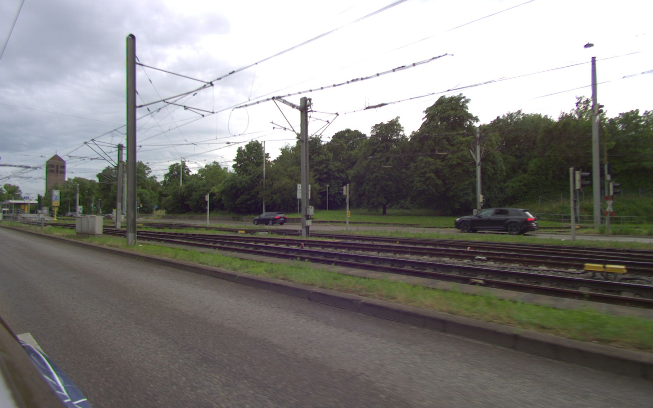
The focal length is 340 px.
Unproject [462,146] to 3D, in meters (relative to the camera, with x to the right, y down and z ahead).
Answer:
(15.75, -6.14, 38.06)

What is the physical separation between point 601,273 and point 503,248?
5.07 metres

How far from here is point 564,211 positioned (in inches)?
1611

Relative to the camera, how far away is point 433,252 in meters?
12.1

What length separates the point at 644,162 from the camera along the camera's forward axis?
139ft

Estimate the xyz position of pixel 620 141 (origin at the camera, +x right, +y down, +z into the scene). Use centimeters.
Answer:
(3731, -744, 4236)

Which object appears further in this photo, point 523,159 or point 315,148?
point 315,148

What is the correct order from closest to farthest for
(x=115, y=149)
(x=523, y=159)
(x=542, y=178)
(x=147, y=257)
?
1. (x=147, y=257)
2. (x=115, y=149)
3. (x=542, y=178)
4. (x=523, y=159)

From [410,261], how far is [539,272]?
10.2ft

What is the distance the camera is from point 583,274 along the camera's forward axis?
8008mm

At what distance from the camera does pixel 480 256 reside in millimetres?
10248

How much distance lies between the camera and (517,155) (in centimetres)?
4835

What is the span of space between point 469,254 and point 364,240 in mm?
6602

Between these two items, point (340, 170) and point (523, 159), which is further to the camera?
point (340, 170)

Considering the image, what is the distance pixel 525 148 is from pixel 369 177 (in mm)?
24689

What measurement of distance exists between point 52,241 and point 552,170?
1997 inches

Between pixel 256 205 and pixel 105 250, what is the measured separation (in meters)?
36.2

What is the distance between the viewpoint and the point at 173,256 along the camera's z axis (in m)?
9.59

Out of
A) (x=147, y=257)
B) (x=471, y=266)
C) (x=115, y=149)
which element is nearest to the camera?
(x=471, y=266)

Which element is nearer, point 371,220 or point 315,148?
point 371,220

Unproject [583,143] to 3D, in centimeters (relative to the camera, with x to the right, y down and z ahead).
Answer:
(3285, -724, 4248)

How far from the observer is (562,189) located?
4473 cm

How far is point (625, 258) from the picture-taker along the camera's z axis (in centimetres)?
992
